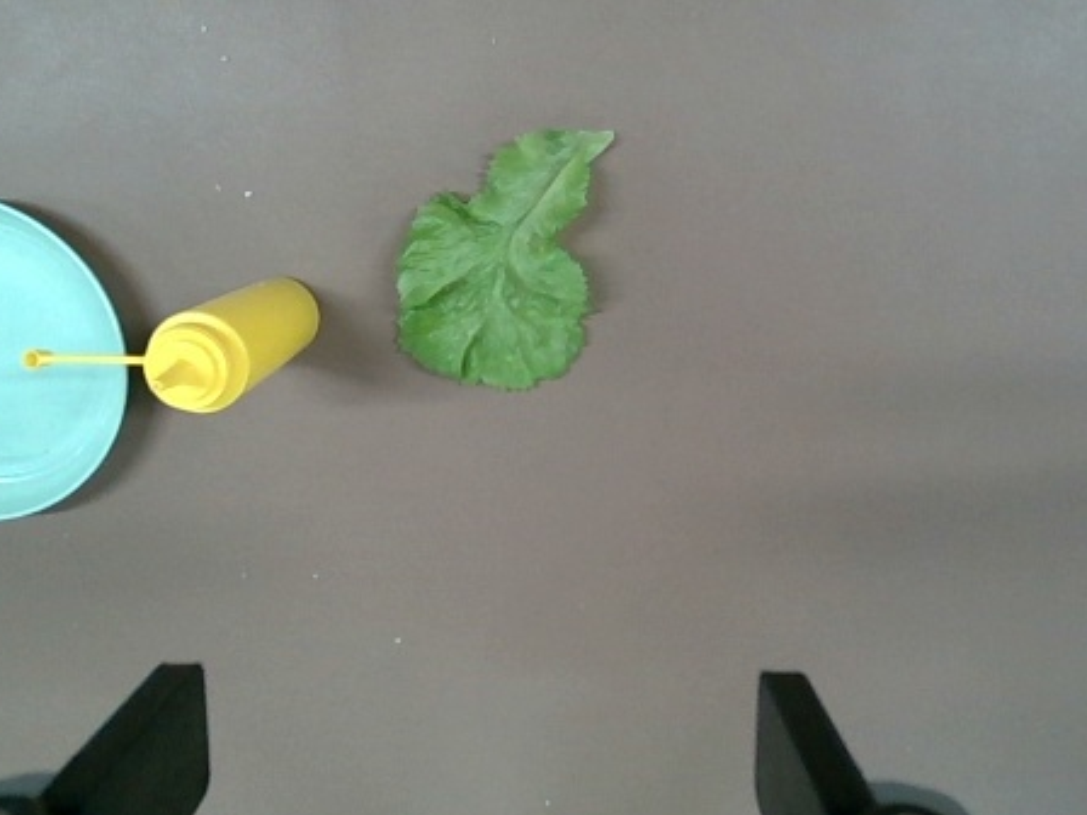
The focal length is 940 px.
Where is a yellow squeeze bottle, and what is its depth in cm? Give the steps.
Location: (214, 348)
Edges: (211, 301), (252, 384)
Apparent size = √((252 - 211)² + (384 - 301)²) = 93 px
Real size ≈ 4.4 cm
Depth = focal length · real size / apparent size = 940 · 4.4 / 93 = 44.5 cm
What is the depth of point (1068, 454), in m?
0.570
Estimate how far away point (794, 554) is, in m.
0.586
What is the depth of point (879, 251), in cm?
54.9
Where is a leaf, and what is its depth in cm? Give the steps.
Location: (493, 297)
Edges: (480, 382), (514, 142)
Apparent size = √((514 - 480)² + (382 - 142)²) = 242 px
Real size ≈ 14.2 cm
Depth = focal length · real size / apparent size = 940 · 14.2 / 242 = 55.2 cm
